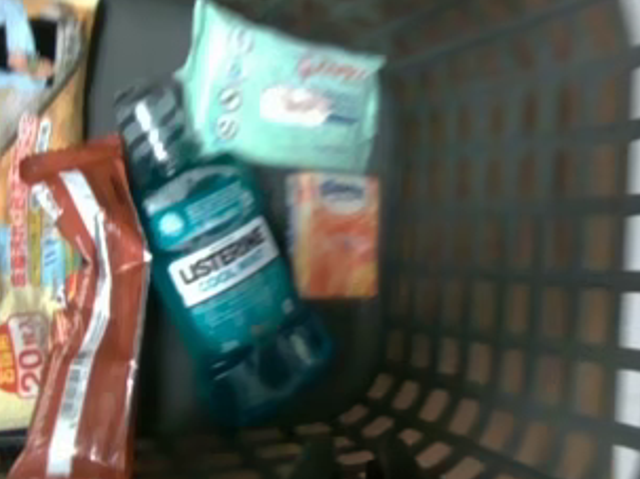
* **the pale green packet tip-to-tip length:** 12.2cm
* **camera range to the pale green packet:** 39.0cm
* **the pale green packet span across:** 7.3cm
